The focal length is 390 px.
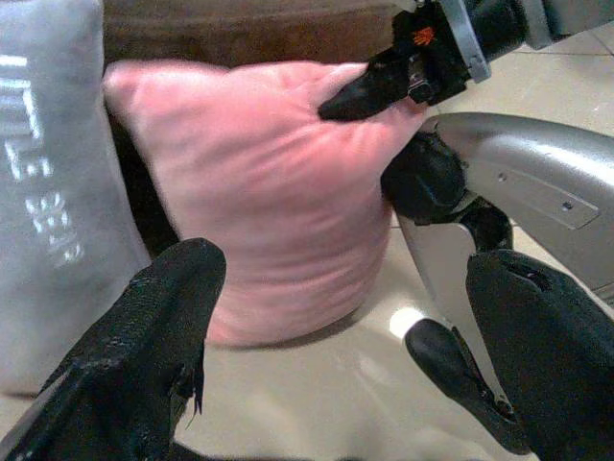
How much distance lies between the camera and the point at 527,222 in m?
0.305

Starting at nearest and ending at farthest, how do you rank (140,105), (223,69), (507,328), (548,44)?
(507,328), (548,44), (140,105), (223,69)

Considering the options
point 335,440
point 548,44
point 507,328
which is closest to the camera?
point 507,328

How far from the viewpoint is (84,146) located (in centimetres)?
28.4

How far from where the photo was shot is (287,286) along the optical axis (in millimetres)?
439

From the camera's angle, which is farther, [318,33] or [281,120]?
[318,33]

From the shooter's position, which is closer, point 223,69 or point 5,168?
point 5,168

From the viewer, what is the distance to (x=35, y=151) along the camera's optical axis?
0.264 m

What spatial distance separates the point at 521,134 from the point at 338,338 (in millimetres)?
401

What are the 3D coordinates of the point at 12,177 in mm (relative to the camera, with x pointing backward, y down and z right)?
(-264, -36, -203)

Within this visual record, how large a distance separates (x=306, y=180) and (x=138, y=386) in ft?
0.890

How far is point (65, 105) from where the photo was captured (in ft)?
0.866

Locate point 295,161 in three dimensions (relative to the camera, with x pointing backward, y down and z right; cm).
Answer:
(-31.4, -5.5, -1.2)

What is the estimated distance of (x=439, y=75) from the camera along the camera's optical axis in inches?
10.50

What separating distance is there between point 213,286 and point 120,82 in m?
0.262

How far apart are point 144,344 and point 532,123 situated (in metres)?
0.319

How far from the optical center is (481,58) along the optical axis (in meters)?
0.256

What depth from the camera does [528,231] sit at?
1.012 ft

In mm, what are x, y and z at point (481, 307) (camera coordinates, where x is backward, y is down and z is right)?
(-96, 19, 42)

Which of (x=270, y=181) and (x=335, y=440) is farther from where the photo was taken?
(x=335, y=440)

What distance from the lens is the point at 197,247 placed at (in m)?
0.091

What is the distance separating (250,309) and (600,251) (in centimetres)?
35.5

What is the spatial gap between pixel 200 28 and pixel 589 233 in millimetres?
333
